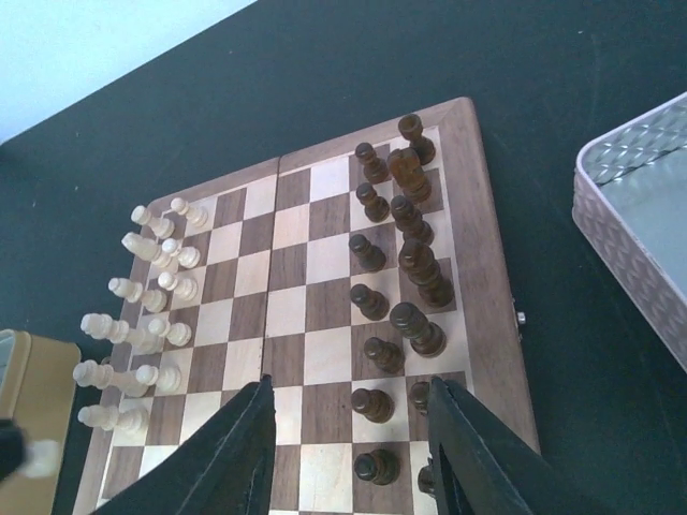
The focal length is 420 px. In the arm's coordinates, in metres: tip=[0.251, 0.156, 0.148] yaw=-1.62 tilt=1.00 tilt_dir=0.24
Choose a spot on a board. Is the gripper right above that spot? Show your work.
Board: pixel (273, 311)
Where the gripper would land: (468, 445)
Error right in the picture ≈ -0.105 m
Error up in the picture ≈ 0.079 m
Picture right, in the arm's axes = (cos(yaw), sin(yaw)) = (cos(-1.62), sin(-1.62)) = (-0.049, -0.999)
Picture up, in the arm's axes = (-sin(yaw), cos(yaw)) = (0.999, -0.049)
Move = error right * picture right + error up * picture up = -0.105 * (-0.049, -0.999) + 0.079 * (0.999, -0.049) = (0.084, 0.101) m
Target = tip + move = (0.251, 0.156) + (0.084, 0.101) = (0.335, 0.257) m
Distance to move = sqrt(0.084^2 + 0.101^2) = 0.131 m
Lined up (within 0.02 m)? 0.131 >= 0.02, so no
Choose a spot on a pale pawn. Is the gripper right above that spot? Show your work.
Pale pawn: pixel (163, 225)
Where the gripper would land: (468, 445)
Error right in the picture ≈ -0.212 m
Error up in the picture ≈ 0.167 m
Picture right, in the arm's axes = (cos(yaw), sin(yaw)) = (cos(-1.62), sin(-1.62)) = (-0.049, -0.999)
Picture up, in the arm's axes = (-sin(yaw), cos(yaw)) = (0.999, -0.049)
Move = error right * picture right + error up * picture up = -0.212 * (-0.049, -0.999) + 0.167 * (0.999, -0.049) = (0.177, 0.204) m
Target = tip + move = (0.251, 0.156) + (0.177, 0.204) = (0.428, 0.360) m
Distance to move = sqrt(0.177^2 + 0.204^2) = 0.270 m
Lined up (within 0.02 m)? 0.270 >= 0.02, so no
